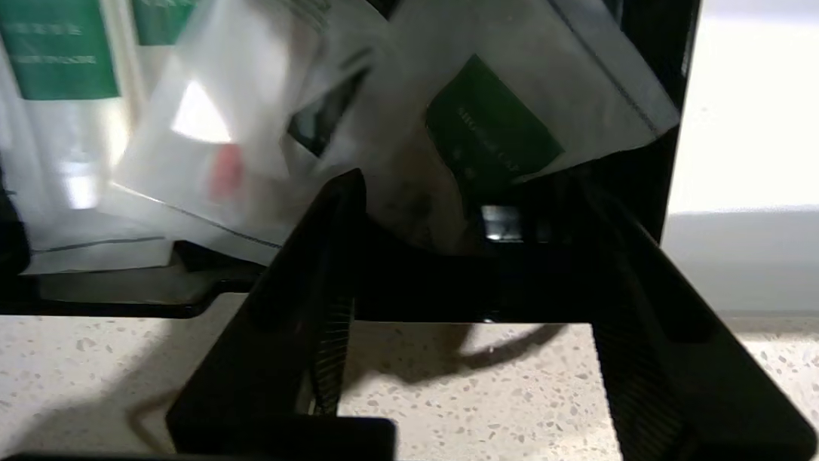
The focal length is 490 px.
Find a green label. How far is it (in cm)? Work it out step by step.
Pixel: (46, 15)
Endpoints: (6, 49), (104, 28)
Span in pixels = sqrt((104 - 6)^2 + (49 - 28)^2) = 100 px
Actual span ≈ 2.5 cm
Distance from the camera = focal length * actual span / span in pixels = 490 * 2.5 / 100 = 12.2 cm
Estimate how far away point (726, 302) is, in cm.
21.3
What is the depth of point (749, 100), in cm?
29.2
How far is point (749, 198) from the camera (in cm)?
30.5
